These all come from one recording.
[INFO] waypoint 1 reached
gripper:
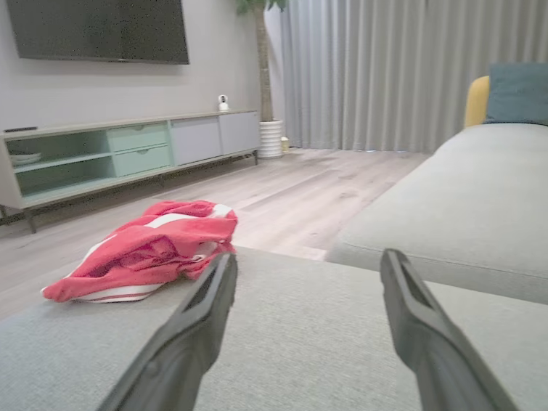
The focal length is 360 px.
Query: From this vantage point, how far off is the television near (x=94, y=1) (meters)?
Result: 2.36 metres
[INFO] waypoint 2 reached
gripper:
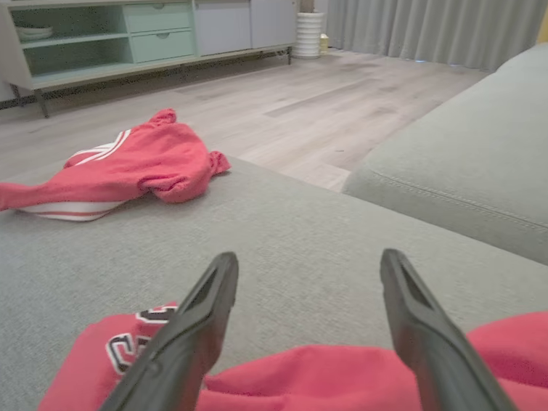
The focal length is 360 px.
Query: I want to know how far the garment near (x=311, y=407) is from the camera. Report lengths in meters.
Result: 0.13 metres
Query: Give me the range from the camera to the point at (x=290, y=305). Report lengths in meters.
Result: 0.23 metres
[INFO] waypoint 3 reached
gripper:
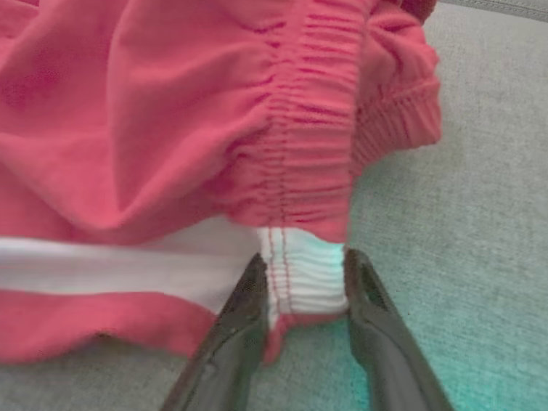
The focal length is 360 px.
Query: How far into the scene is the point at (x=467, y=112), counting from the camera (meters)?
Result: 0.15 metres
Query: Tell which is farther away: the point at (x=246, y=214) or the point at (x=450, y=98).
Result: the point at (x=450, y=98)
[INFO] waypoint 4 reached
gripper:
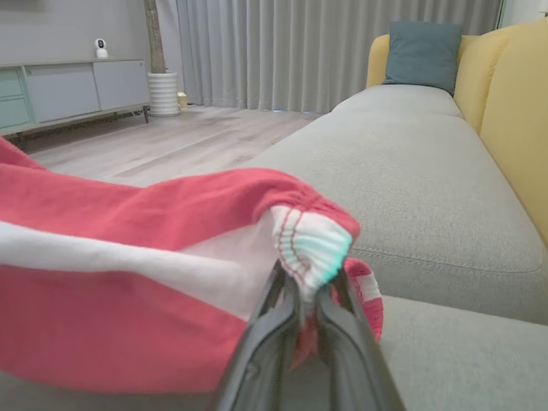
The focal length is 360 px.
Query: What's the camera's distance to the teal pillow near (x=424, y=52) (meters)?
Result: 2.31 metres
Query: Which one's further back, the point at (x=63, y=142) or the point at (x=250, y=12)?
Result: the point at (x=250, y=12)
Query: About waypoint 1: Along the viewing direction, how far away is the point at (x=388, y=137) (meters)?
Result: 3.79 metres
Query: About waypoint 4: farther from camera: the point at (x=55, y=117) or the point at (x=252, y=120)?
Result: the point at (x=252, y=120)
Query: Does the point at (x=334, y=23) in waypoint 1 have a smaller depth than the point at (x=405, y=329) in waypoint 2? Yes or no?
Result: no
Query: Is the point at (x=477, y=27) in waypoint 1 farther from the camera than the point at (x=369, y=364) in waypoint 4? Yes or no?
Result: yes
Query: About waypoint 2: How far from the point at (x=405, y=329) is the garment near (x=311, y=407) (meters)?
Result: 0.07 metres
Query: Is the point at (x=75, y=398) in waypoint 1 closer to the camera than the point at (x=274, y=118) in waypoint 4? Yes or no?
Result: yes
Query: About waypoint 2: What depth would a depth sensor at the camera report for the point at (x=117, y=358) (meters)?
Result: 0.13 metres
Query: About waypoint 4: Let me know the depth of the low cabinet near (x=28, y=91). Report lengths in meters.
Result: 2.19 metres
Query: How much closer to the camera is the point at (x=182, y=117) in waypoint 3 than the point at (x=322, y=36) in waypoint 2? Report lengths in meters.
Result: 3.47 metres
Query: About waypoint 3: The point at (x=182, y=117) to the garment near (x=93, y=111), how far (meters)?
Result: 0.04 metres
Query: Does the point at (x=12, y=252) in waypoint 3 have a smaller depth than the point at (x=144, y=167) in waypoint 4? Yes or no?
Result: yes
